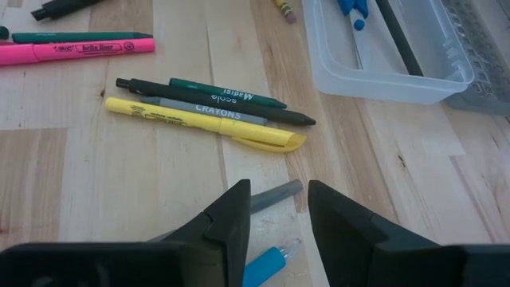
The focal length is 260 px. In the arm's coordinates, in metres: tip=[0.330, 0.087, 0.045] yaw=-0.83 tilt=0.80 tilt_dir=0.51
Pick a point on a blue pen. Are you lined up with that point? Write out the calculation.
Blue pen: pixel (268, 263)
Going straight down, the gripper lands at: (250, 213)
Offset right in the image ≈ 0.009 m
Offset up in the image ≈ -0.029 m
Image right, in the arm's axes = (cos(yaw), sin(yaw)) = (cos(-0.83), sin(-0.83)) = (0.675, -0.738)
Image up, in the arm's axes = (-sin(yaw), cos(yaw)) = (0.738, 0.675)
Move = offset right × image right + offset up × image up = 0.009 × (0.675, -0.738) + (-0.029) × (0.738, 0.675) = (-0.015, -0.026) m
New position = tip + move = (0.330, 0.087) + (-0.015, -0.026) = (0.315, 0.061) m
Length of the move = √((-0.015)² + (-0.026)²) = 0.030 m
Lined up (within 0.02 m)? 0.030 ≥ 0.02, so no
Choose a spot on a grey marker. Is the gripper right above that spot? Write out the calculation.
Grey marker: pixel (271, 195)
Going straight down, the gripper lands at: (250, 213)
Offset right in the image ≈ 0.014 m
Offset up in the image ≈ 0.012 m
Image right, in the arm's axes = (cos(yaw), sin(yaw)) = (cos(-0.83), sin(-0.83)) = (0.675, -0.738)
Image up, in the arm's axes = (-sin(yaw), cos(yaw)) = (0.738, 0.675)
Move = offset right × image right + offset up × image up = 0.014 × (0.675, -0.738) + 0.012 × (0.738, 0.675) = (0.018, -0.002) m
New position = tip + move = (0.330, 0.087) + (0.018, -0.002) = (0.348, 0.085) m
Length of the move = √(0.018² + (-0.002)²) = 0.018 m
Lined up (within 0.02 m)? 0.018 < 0.02, so yes
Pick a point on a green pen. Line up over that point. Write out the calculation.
Green pen: pixel (196, 86)
Going straight down, the gripper lands at: (250, 213)
Offset right in the image ≈ -0.042 m
Offset up in the image ≈ 0.087 m
Image right, in the arm's axes = (cos(yaw), sin(yaw)) = (cos(-0.83), sin(-0.83)) = (0.675, -0.738)
Image up, in the arm's axes = (-sin(yaw), cos(yaw)) = (0.738, 0.675)
Move = offset right × image right + offset up × image up = -0.042 × (0.675, -0.738) + 0.087 × (0.738, 0.675) = (0.036, 0.090) m
New position = tip + move = (0.330, 0.087) + (0.036, 0.090) = (0.366, 0.177) m
Length of the move = √(0.036² + 0.090²) = 0.097 m
Already lined up (within 0.02 m)? 0.097 ≥ 0.02, so no
